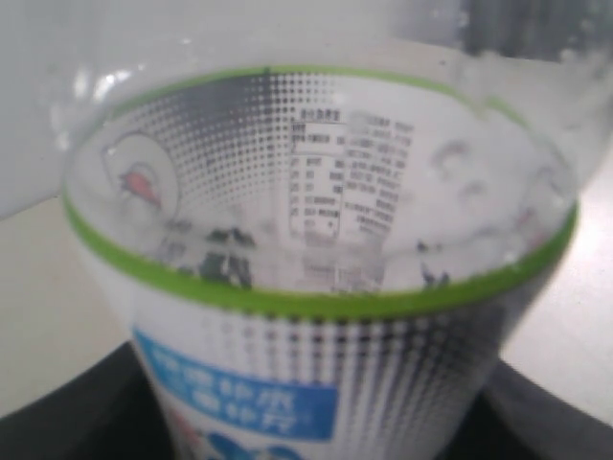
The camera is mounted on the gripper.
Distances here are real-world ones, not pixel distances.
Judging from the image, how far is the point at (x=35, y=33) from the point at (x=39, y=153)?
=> About 7.7cm.
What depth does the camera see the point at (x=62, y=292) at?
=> About 26.8cm.
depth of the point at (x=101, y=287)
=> About 27.1cm.
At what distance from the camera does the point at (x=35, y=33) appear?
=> About 27.7cm.
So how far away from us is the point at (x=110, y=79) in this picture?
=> About 33.0cm.
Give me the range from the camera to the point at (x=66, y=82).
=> About 30.5cm.
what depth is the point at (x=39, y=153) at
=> About 31.3cm.
